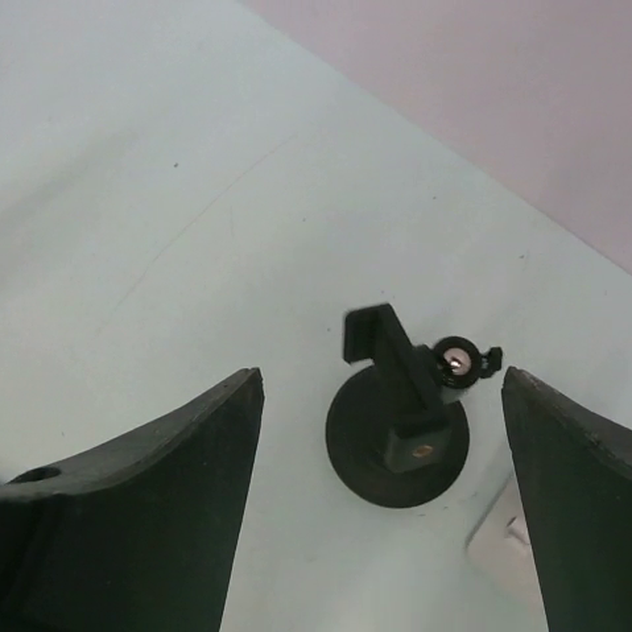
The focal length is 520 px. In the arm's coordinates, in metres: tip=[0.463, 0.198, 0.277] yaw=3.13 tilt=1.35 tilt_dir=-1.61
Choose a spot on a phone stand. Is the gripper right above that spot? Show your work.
Phone stand: pixel (397, 443)
Where the gripper would land: (332, 496)
Gap right in the image ≈ 0.017 m
Gap up in the image ≈ -0.003 m
Image right, in the arm's axes = (cos(yaw), sin(yaw)) = (cos(3.13), sin(3.13)) = (-1.000, 0.012)
Image up, in the arm's axes = (-sin(yaw), cos(yaw)) = (-0.012, -1.000)
Move = gap right × image right + gap up × image up = 0.017 × (-1.000, 0.012) + (-0.003) × (-0.012, -1.000) = (-0.017, 0.003) m
Target = tip + move = (0.463, 0.198) + (-0.017, 0.003) = (0.446, 0.201) m
Distance to move = √((-0.017)² + 0.003²) = 0.017 m
Lined up (within 0.02 m)? 0.017 < 0.02, so yes
